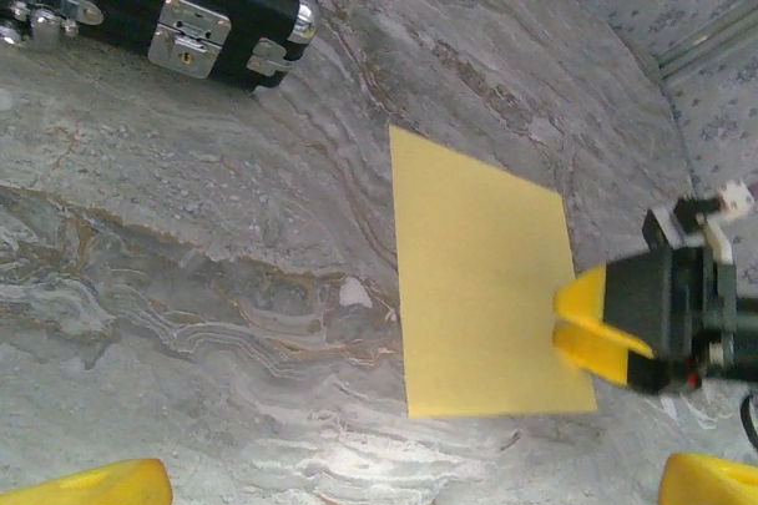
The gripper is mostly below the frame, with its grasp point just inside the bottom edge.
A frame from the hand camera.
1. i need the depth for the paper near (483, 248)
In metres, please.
about 0.364 m
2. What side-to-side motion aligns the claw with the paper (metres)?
right by 0.053 m
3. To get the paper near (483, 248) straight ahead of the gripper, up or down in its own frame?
down
